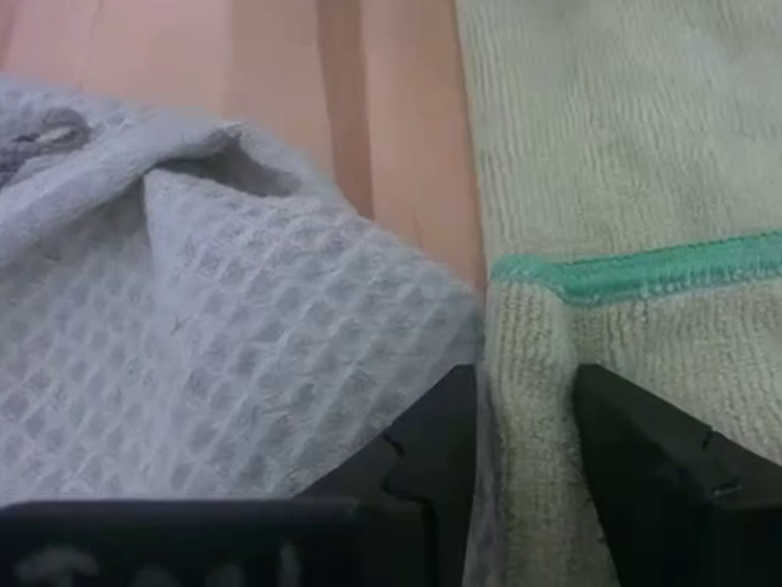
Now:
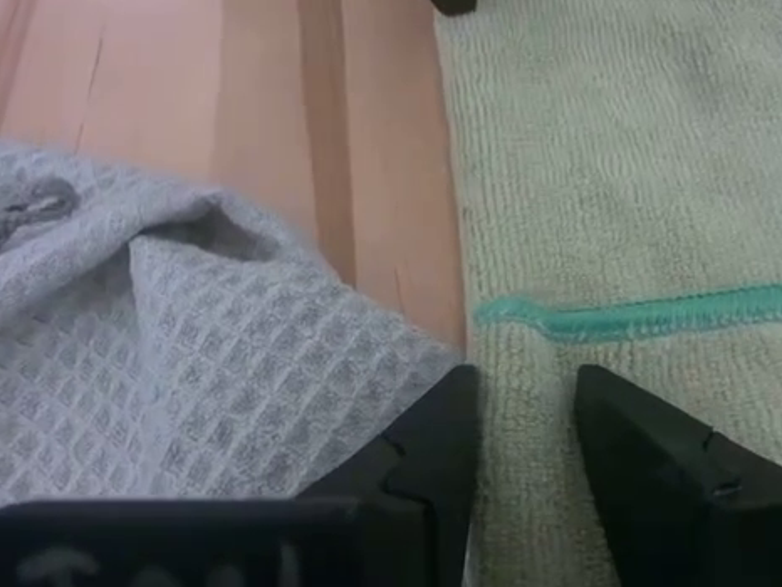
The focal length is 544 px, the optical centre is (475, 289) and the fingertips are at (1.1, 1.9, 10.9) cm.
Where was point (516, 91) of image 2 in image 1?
[534, 36]
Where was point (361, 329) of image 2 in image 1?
[386, 264]
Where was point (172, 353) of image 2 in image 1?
[191, 283]
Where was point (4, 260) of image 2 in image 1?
[15, 191]
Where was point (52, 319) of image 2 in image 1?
[63, 256]
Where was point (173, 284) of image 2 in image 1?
[193, 214]
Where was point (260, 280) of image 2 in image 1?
[282, 213]
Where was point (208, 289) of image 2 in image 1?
[229, 220]
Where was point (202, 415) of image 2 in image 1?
[223, 347]
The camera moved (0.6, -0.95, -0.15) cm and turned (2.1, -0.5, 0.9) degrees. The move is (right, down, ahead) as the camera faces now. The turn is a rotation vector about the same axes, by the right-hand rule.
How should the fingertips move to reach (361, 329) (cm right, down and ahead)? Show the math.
In image 1: (386, 264)
Lens distortion: small
Corrected for the turn = (386, 264) rotated by (-2.1, 0.5, -0.9) degrees = (391, 285)
Shift in y = 285 − 329 = -44 px
Pixels from centre = 285 − 289 = -4 px
Depth = (focal length × move down − pixels from centre × move ahead) / shift = (544 × (-0.95) − (-4) × (-0.15)) / (-44) = (-516.8 − 0.6) / (-44) = -517.4 / (-44) = 11.8 cm
Right of the camera = (x − centre x) × depth / focal length = (361 − 475) × 11.8 / 544 = -2.5 cm
Down from the camera = (y − centre y) × depth / focal length = (329 − 289) × 11.8 / 544 = 0.9 cm
From the fingertips = (right, down, depth) − fingertips = (-2.5, 0.9, 11.8) − (1.1, 1.9, 10.9) = (-3.6, -1.0, 0.9) cm
Between the fingers? maybe
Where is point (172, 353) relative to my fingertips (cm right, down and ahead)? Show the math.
In image 1: (191, 283)
Lens distortion: small
Corrected for the turn = (191, 283) rotated by (-2.1, 0.5, -0.9) degrees = (197, 307)
Shift in y = 307 − 353 = -46 px
Pixels from centre = 307 − 289 = 18 px
Depth = (focal length × move down − pixels from centre × move ahead) / shift = (544 × (-0.95) − 18 × (-0.15)) / (-46) = (-516.8 − (-2.7)) / (-46) = -514.1 / (-46) = 11.2 cm
Right of the camera = (x − centre x) × depth / focal length = (172 − 475) × 11.2 / 544 = -6.2 cm
Down from the camera = (y − centre y) × depth / focal length = (353 − 289) × 11.2 / 544 = 1.3 cm
From the fingertips = (right, down, depth) − fingertips = (-6.2, 1.3, 11.2) − (1.1, 1.9, 10.9) = (-7.3, -0.6, 0.3) cm
Between the fingers? no
